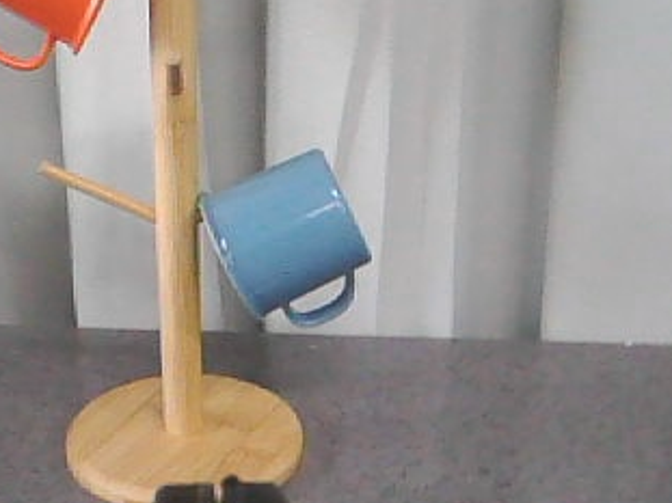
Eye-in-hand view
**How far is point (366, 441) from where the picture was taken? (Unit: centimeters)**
~59.0cm

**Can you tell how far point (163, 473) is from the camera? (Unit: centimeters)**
~53.6cm

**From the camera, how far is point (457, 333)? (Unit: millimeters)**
~715mm

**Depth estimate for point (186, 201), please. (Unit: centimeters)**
~52.7cm

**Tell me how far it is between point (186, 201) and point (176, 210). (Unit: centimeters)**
~0.7cm

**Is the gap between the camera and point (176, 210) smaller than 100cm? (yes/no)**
yes

